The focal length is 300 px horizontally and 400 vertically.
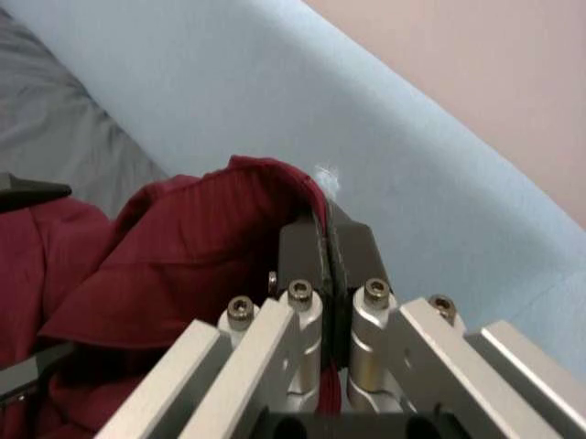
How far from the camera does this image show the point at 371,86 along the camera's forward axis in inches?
20.01

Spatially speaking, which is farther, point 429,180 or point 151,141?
point 151,141

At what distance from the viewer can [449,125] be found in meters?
0.492

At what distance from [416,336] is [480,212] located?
1.567 ft

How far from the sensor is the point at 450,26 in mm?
522

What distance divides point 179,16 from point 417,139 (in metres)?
0.503

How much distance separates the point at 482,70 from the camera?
0.520 meters

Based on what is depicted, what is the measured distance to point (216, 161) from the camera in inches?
25.84

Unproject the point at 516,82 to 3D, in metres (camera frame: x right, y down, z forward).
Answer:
(0.389, -0.177, 0.501)

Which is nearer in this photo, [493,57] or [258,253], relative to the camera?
[258,253]

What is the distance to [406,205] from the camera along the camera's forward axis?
1.675 ft

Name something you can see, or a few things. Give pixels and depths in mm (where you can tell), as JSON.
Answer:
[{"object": "garment", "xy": [183, 264]}, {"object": "pale blue sofa", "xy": [439, 183], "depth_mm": 478}]

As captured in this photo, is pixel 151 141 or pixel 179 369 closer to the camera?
pixel 179 369

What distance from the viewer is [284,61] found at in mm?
542

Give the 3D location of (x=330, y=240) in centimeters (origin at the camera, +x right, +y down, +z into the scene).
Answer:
(1.6, 0.6, 11.5)

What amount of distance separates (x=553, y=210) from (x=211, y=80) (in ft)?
2.070

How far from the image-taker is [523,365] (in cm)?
6.3

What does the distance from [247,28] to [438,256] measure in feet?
1.521
